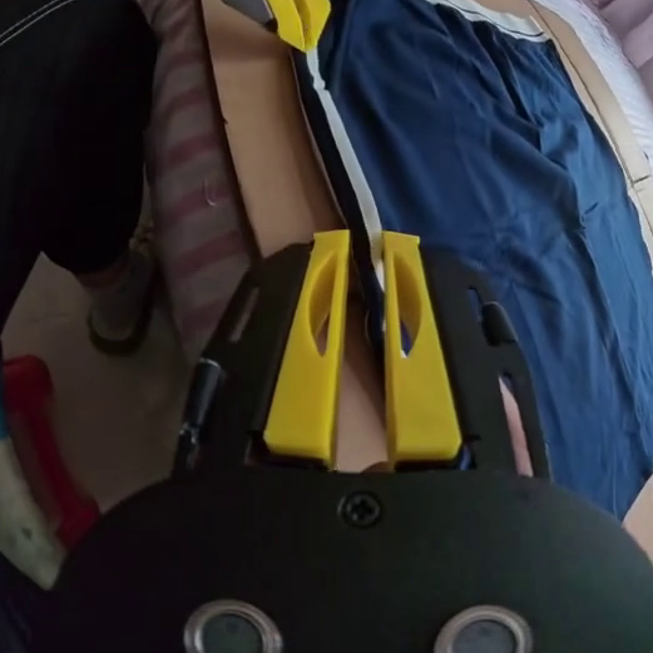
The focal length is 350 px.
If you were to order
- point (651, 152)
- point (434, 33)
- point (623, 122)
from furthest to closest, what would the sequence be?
point (651, 152) > point (623, 122) > point (434, 33)

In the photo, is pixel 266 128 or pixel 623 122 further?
pixel 623 122

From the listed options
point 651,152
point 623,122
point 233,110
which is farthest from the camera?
point 651,152

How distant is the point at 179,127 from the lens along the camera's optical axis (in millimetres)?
255

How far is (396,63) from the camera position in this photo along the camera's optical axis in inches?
11.08

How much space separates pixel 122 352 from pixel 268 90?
2.747ft

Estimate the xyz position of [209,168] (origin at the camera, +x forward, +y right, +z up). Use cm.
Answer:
(24.6, -9.4, 11.8)

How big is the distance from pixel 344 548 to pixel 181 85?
0.339m

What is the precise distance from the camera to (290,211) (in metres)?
0.243

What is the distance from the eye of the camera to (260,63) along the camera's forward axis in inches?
9.41

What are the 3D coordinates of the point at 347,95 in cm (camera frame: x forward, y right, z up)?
(25.5, 1.6, 19.5)

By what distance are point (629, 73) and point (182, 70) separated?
2.335 m

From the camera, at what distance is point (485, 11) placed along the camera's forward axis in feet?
1.265

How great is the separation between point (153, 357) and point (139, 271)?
0.262m

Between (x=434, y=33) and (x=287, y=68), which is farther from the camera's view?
(x=434, y=33)

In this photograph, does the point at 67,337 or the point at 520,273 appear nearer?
the point at 520,273

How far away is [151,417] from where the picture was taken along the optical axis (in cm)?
90.3

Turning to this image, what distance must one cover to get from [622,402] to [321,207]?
47.9 cm

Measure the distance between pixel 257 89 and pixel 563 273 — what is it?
39.1 centimetres

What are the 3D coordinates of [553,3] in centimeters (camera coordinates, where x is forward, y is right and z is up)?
(76.6, 87.5, 119.4)

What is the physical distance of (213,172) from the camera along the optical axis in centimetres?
24.5

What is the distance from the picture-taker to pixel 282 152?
0.244 meters

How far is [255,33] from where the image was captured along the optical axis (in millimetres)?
237
